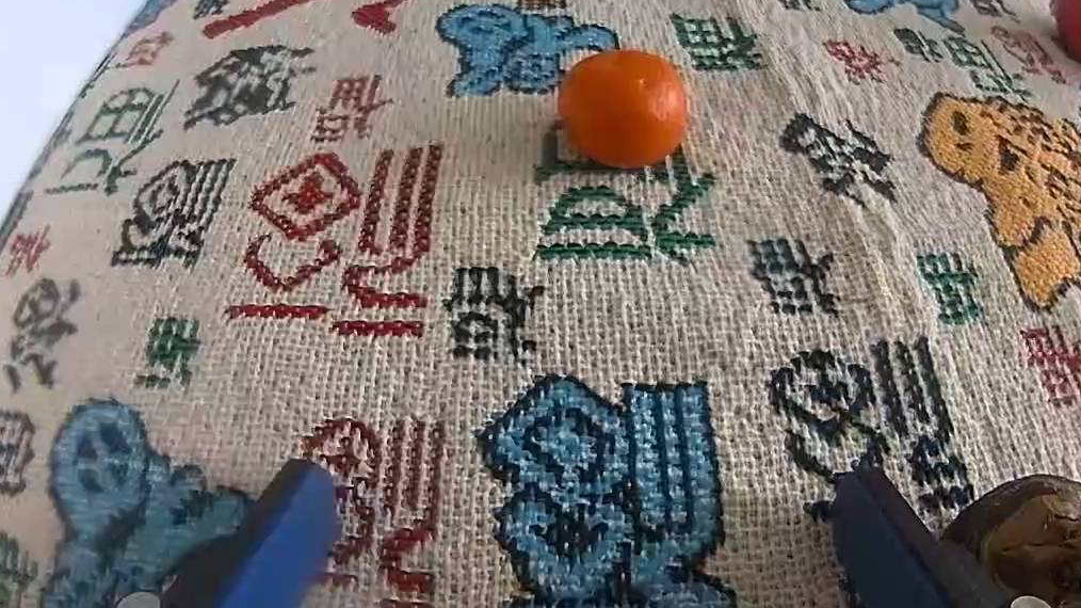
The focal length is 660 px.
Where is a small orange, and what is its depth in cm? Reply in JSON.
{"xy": [624, 109], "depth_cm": 15.3}
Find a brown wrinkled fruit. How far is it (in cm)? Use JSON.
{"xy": [1059, 562], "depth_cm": 7.8}
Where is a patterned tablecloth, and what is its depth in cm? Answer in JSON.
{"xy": [398, 248], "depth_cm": 15.1}
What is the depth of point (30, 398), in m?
0.121
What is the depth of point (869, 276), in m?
0.145
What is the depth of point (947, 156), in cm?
17.8
